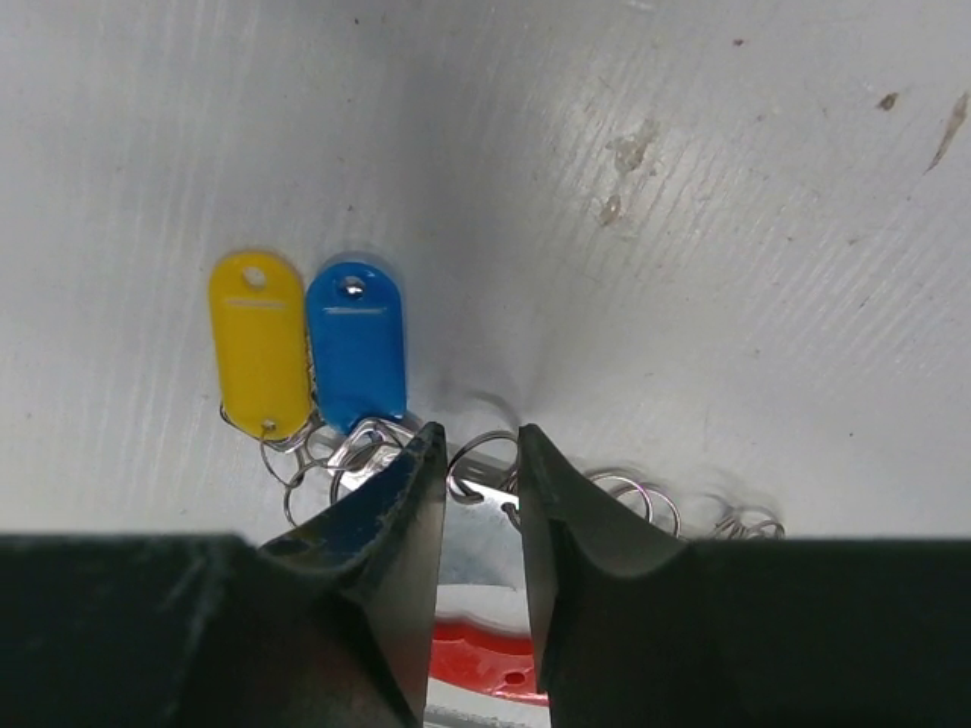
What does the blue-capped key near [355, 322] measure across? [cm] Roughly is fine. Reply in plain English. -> Edge to edge, the blue-capped key near [355, 322] spans 2 cm.
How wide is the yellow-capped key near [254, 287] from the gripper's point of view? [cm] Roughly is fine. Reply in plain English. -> The real width of the yellow-capped key near [254, 287] is roughly 2 cm.
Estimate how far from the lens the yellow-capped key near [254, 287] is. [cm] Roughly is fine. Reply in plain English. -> The depth at the yellow-capped key near [254, 287] is 14 cm.
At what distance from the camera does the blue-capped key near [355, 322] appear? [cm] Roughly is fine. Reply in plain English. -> The depth of the blue-capped key near [355, 322] is 14 cm.
